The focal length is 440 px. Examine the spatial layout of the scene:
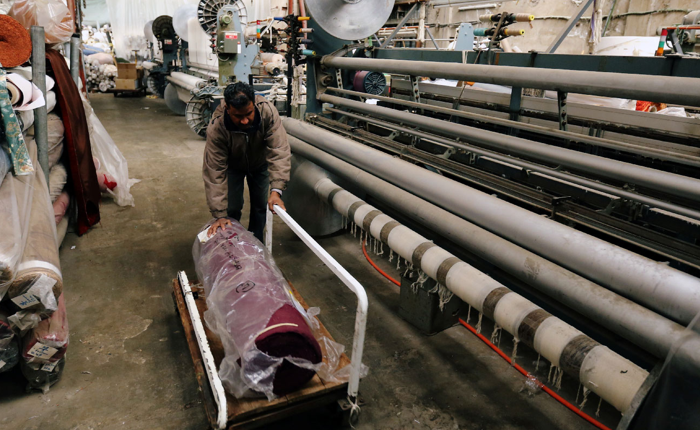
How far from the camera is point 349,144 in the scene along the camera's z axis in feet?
8.08

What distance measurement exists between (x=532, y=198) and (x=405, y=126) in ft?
3.66

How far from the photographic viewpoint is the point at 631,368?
4.10ft

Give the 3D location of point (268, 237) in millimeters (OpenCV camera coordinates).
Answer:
(-407, 109, 2135)

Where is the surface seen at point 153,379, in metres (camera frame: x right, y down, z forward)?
(-0.88, 0.73, 1.92)

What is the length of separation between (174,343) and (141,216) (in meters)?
1.76

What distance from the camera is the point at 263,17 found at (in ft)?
33.7

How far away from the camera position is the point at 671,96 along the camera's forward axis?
1.40 metres

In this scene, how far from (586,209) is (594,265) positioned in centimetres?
49

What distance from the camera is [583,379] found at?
4.30 feet

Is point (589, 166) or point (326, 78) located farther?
point (326, 78)

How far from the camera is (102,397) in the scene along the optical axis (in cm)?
180

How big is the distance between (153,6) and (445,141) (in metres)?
11.3

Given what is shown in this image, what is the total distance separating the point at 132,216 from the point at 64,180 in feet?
2.25

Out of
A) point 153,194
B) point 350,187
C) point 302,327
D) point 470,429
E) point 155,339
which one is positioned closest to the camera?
point 302,327

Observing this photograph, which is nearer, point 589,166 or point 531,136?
point 589,166

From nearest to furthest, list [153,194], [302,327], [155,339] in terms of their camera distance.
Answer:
[302,327] → [155,339] → [153,194]

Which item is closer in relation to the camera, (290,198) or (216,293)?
(216,293)

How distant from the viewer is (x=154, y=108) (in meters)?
8.65

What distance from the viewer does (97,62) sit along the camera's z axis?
33.5 feet

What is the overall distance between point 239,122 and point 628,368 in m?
1.77

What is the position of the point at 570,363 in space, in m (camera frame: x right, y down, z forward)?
(0.63, 0.42, 1.33)

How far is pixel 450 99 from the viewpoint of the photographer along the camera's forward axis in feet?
9.27
